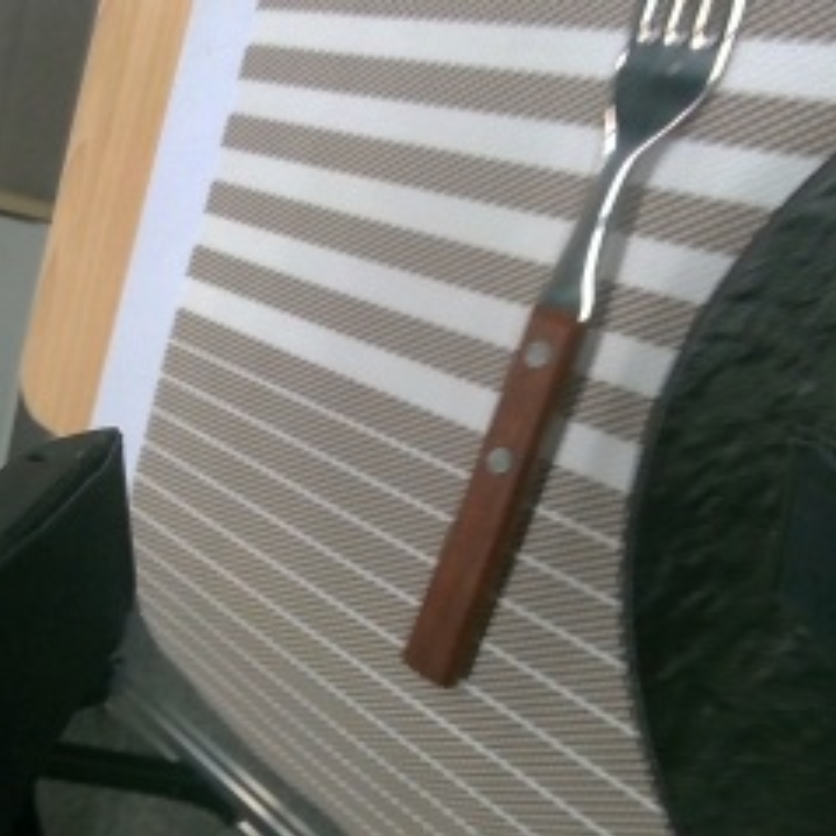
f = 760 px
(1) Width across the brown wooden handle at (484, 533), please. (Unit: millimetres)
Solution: It measures about 14mm.
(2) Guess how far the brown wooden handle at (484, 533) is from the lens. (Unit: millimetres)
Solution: It's roughly 186mm from the lens.
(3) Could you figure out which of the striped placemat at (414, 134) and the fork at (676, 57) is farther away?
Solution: The striped placemat, by depth.
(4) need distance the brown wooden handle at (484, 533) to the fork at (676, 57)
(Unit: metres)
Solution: The distance is about 0.12m.
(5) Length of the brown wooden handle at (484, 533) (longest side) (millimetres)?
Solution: 98mm end to end.
